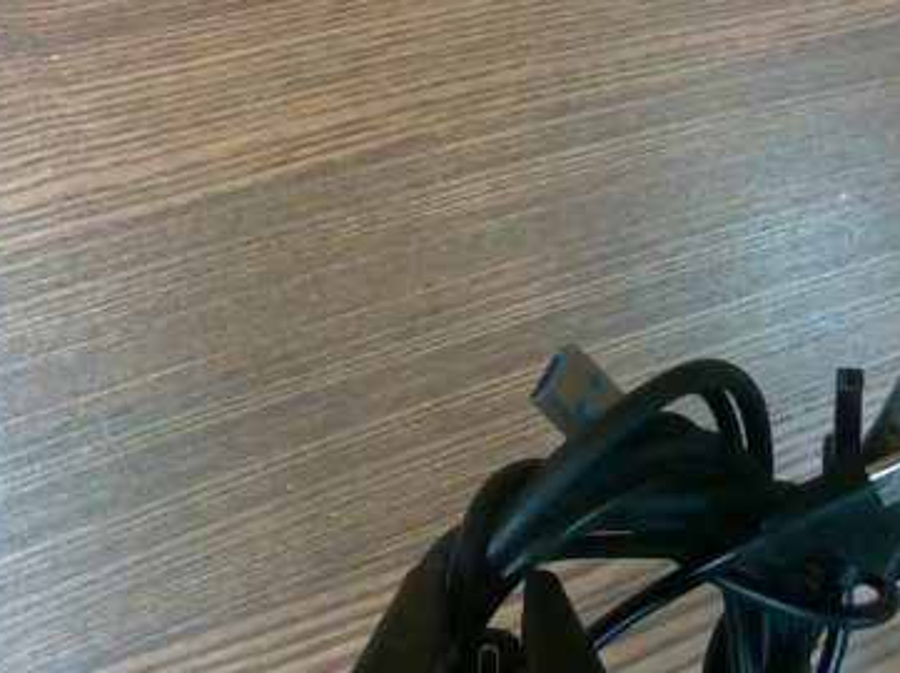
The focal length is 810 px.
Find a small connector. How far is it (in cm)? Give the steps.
Position in the image: (577, 395)
Opposite edges: (547, 418), (598, 367)
Span in pixels = sqrt((598 - 547)^2 + (418 - 367)^2) = 72 px
Real span ≈ 1.1 cm
Distance from the camera = focal length * real span / span in pixels = 810 * 1.1 / 72 = 12.4 cm
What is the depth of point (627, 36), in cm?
27.5
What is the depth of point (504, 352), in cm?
25.8
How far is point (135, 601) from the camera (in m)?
0.227
